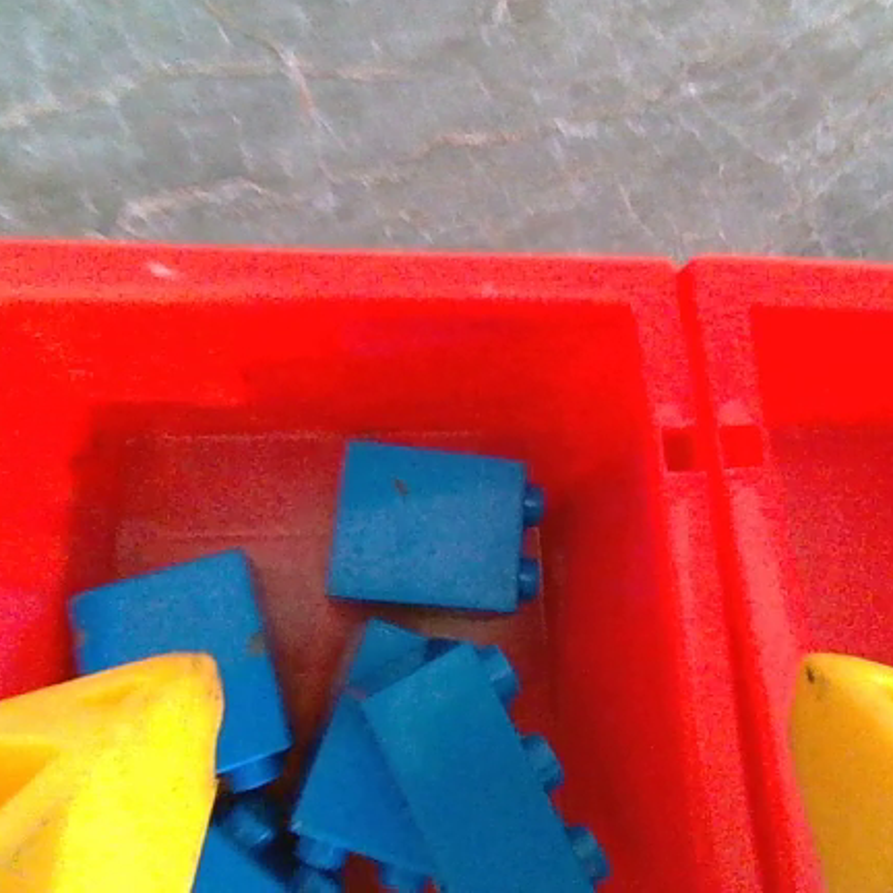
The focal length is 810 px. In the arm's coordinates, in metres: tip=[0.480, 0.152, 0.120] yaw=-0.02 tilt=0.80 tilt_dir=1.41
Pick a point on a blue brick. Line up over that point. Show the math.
Blue brick: pixel (472, 780)
Going straight down, the gripper lands at: (478, 688)
Error right in the image ~ -0.001 m
Error up in the image ~ -0.013 m
Image right, in the arm's axes = (cos(yaw), sin(yaw)) = (cos(-0.02), sin(-0.02)) = (1.000, -0.020)
Image up, in the arm's axes = (-sin(yaw), cos(yaw)) = (0.020, 1.000)
Move = error right * image right + error up * image up = -0.001 * (1.000, -0.020) + (-0.013) * (0.020, 1.000) = (-0.001, -0.013) m
Goal = tip + move = (0.480, 0.152) + (-0.001, -0.013) = (0.479, 0.139) m
Distance to move = sqrt((-0.001)**2 + (-0.013)**2) = 0.013 m
Lined up before the move (within 0.02 m)? 0.013 < 0.02, so yes
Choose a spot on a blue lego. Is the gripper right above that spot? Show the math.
Blue lego: pixel (430, 521)
Going straight down, the gripper lands at: (478, 688)
Error right in the image ~ -0.007 m
Error up in the image ~ 0.031 m
Image right, in the arm's axes = (cos(yaw), sin(yaw)) = (cos(-0.02), sin(-0.02)) = (1.000, -0.020)
Image up, in the arm's axes = (-sin(yaw), cos(yaw)) = (0.020, 1.000)
Move = error right * image right + error up * image up = -0.007 * (1.000, -0.020) + 0.031 * (0.020, 1.000) = (-0.006, 0.031) m
Goal = tip + move = (0.480, 0.152) + (-0.006, 0.031) = (0.474, 0.183) m
Distance to move = sqrt((-0.006)**2 + 0.031**2) = 0.032 m
Lined up (within 0.02 m)? 0.032 >= 0.02, so no
